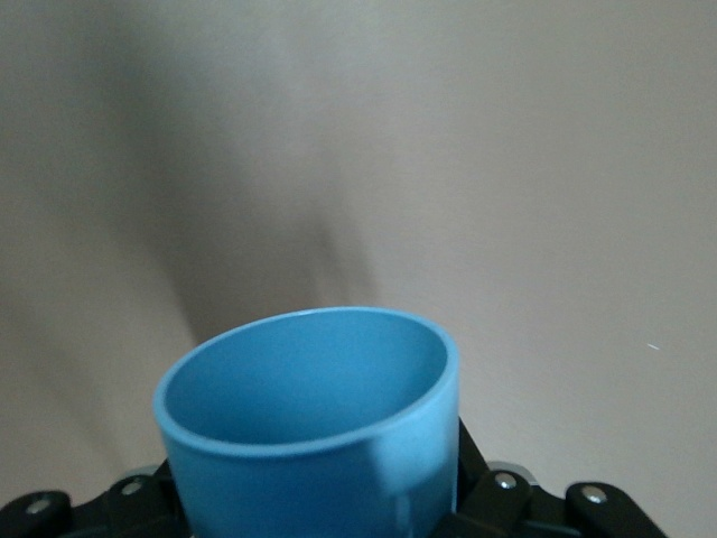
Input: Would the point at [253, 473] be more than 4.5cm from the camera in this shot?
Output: yes
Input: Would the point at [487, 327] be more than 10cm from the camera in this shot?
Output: yes
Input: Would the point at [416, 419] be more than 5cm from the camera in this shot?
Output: yes
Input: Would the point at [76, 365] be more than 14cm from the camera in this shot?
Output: yes
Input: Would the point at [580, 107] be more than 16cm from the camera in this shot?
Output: yes
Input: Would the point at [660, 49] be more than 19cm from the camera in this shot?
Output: yes
